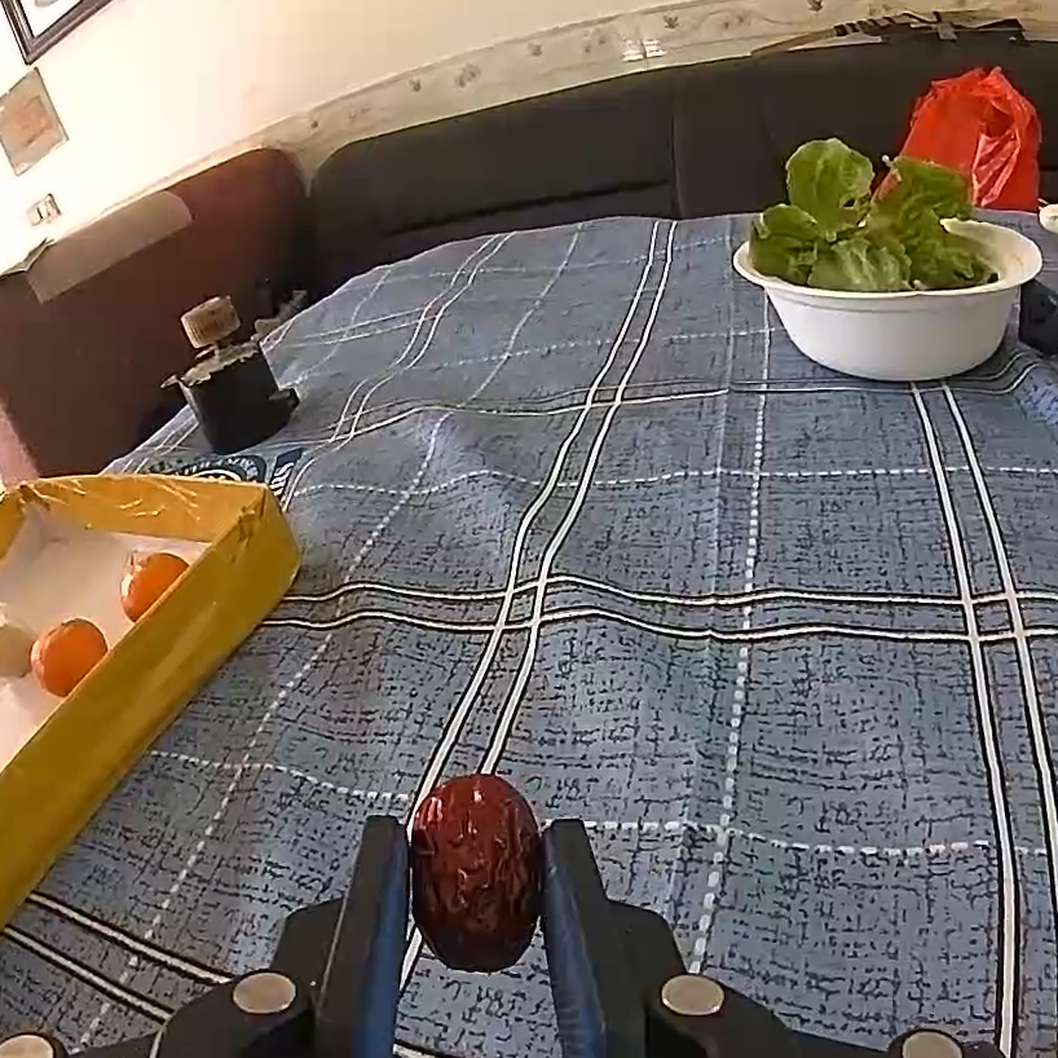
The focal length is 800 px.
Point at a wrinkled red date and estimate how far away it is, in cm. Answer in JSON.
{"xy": [475, 873], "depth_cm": 11.3}
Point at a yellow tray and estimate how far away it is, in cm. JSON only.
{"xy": [115, 702], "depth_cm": 26.3}
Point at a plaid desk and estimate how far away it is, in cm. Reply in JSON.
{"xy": [865, 677], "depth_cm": 20.1}
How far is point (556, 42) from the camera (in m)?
1.306
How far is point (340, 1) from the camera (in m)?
1.371
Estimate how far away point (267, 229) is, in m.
1.626
